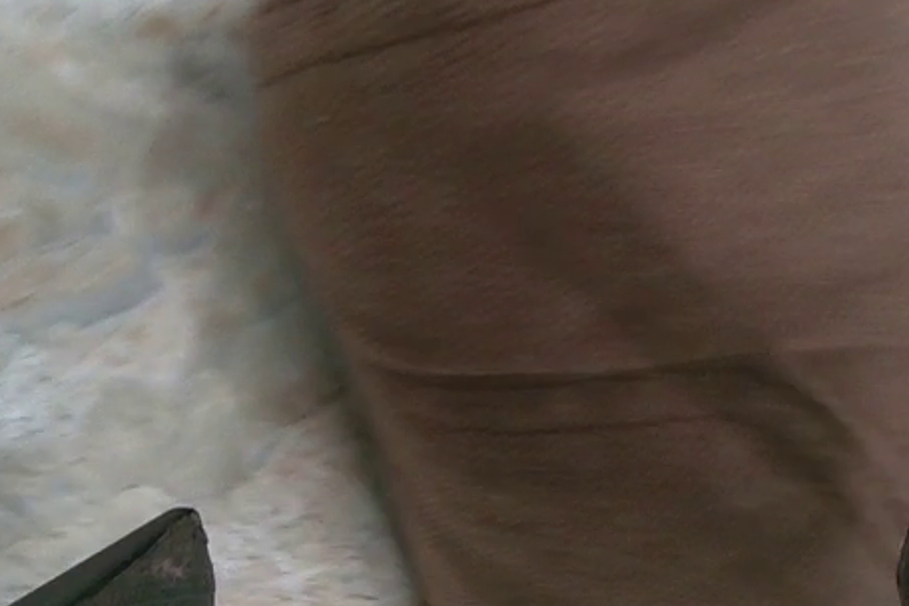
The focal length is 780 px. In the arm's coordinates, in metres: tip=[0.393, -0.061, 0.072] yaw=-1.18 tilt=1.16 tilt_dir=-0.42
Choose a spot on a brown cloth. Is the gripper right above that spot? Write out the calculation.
Brown cloth: pixel (610, 132)
Spot straight below the gripper: (212, 525)
Gap right in the image ≈ -0.005 m, after correcting for the viewing angle (in raw pixels, the point is right of the landing spot)
Gap up in the image ≈ 0.049 m
Image right, in the arm's axes = (cos(yaw), sin(yaw)) = (cos(-1.18), sin(-1.18)) = (0.381, -0.925)
Image up, in the arm's axes = (-sin(yaw), cos(yaw)) = (0.925, 0.381)
Move = gap right · image right + gap up · image up = -0.005 · (0.381, -0.925) + 0.049 · (0.925, 0.381) = (0.043, 0.023) m
Goal = tip + move = (0.393, -0.061) + (0.043, 0.023) = (0.436, -0.038) m
Length of the move = √(0.043² + 0.023²) = 0.049 m
Lined up (within 0.02 m)? 0.049 ≥ 0.02, so no
